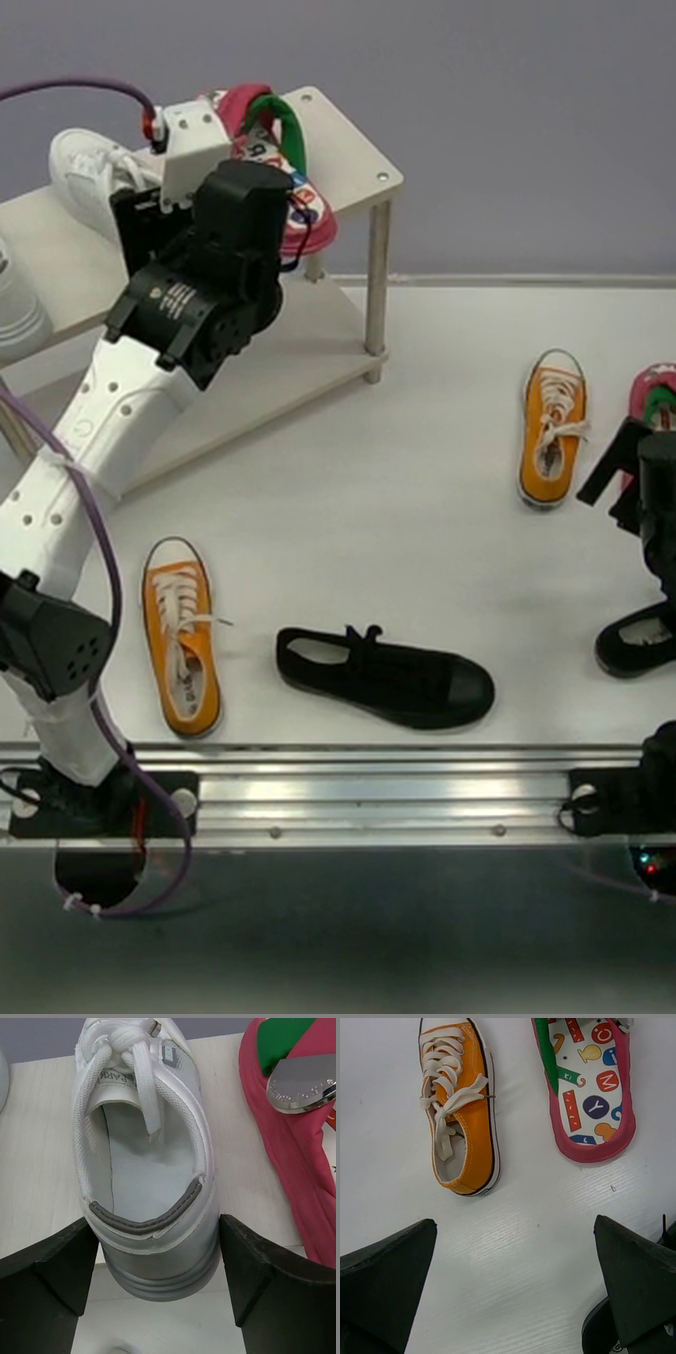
Of the orange sneaker located at (461, 1110) and pixel (375, 1210), the camera is farther from pixel (375, 1210).
Of pixel (626, 1104) and pixel (491, 1222), the camera is farther from pixel (491, 1222).
Measured from the camera, pixel (457, 1062) is 12.0 inches away.
Along the camera's viewing axis, pixel (455, 1108) is 11.2 inches out.
Looking through the camera, pixel (649, 1173) is about 11.2 inches away.
The depth of pixel (658, 1209) is 10.9 inches.
